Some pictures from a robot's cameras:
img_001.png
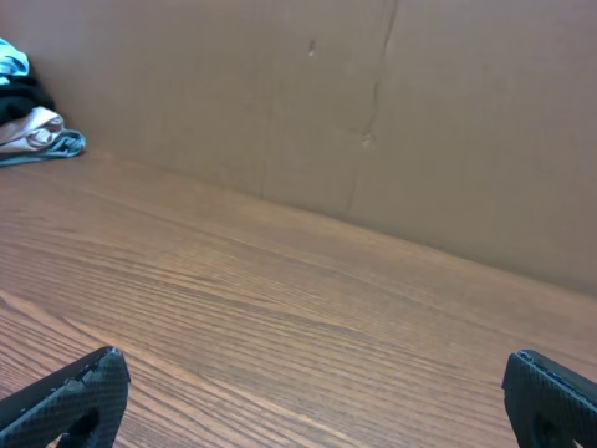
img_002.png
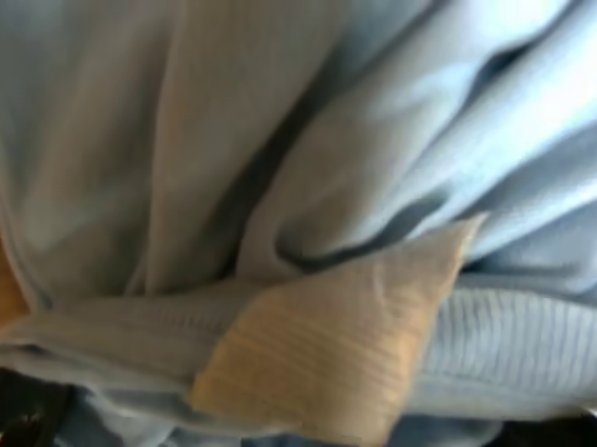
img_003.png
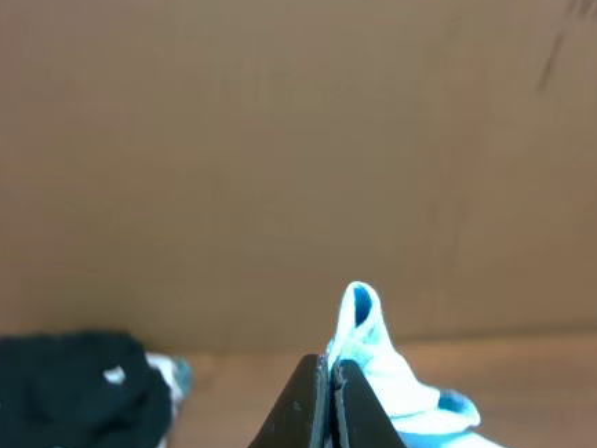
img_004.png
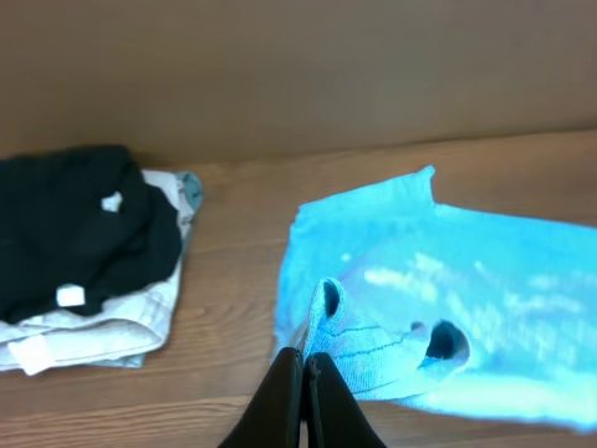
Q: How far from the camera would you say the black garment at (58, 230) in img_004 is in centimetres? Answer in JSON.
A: {"value_cm": 48}
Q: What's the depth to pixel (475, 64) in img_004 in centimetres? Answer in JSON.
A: {"value_cm": 54}
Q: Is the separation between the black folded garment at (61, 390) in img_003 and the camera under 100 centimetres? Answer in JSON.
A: {"value": true}
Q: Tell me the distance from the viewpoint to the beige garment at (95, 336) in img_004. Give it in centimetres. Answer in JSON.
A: {"value_cm": 51}
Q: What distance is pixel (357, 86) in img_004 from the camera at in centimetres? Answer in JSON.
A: {"value_cm": 56}
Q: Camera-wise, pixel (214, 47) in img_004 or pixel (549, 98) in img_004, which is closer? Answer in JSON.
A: {"value": "pixel (214, 47) in img_004"}
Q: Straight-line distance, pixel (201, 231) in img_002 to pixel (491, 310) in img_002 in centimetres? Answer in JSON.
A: {"value_cm": 5}
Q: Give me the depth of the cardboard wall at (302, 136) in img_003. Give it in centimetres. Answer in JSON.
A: {"value_cm": 59}
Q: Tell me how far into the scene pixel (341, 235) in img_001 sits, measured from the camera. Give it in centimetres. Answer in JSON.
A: {"value_cm": 60}
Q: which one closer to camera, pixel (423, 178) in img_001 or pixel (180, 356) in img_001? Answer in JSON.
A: {"value": "pixel (180, 356) in img_001"}
